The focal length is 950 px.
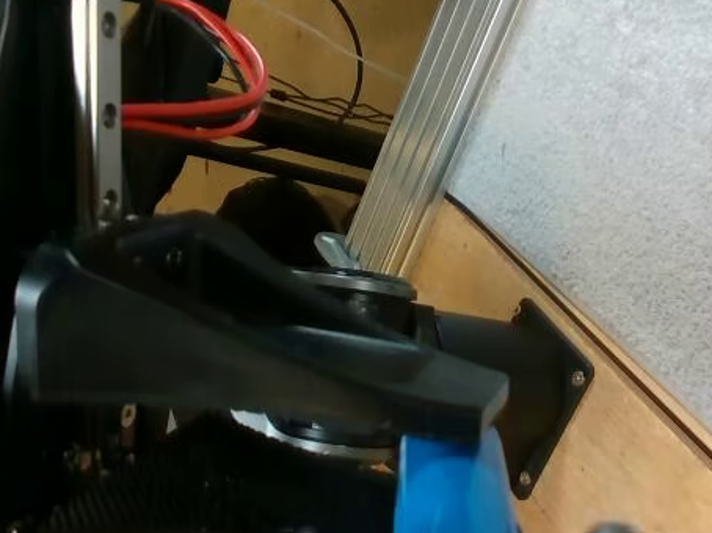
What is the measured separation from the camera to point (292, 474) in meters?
0.183

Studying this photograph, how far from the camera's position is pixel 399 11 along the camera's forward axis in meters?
2.249

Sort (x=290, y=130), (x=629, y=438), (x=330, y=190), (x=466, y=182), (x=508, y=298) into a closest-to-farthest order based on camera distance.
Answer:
(x=629, y=438), (x=508, y=298), (x=466, y=182), (x=290, y=130), (x=330, y=190)

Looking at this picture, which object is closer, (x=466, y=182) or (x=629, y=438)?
(x=629, y=438)

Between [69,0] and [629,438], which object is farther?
[629,438]

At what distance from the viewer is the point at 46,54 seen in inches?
6.66

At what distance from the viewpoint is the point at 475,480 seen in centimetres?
14.3

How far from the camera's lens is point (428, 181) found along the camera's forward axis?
0.664 meters

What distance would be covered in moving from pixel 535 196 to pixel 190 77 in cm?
70.4

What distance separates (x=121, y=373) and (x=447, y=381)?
5.3 cm

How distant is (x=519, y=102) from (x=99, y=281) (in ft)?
1.592

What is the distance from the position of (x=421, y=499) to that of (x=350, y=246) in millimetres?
609

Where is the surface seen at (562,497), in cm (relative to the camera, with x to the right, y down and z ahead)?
(11.2, 12.6, 50.9)

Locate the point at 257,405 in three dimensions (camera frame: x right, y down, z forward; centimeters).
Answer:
(-1.6, 2.2, 15.4)

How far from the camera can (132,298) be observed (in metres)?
0.152

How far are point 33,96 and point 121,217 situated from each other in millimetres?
27

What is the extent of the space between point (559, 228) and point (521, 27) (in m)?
0.146

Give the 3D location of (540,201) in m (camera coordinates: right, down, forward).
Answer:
(0.110, -0.039, 0.567)

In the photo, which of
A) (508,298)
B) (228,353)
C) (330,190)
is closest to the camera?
(228,353)

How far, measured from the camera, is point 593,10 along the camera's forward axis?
1.820 ft

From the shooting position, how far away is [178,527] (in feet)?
0.533

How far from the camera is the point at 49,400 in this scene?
0.514ft

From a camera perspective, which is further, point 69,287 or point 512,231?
point 512,231
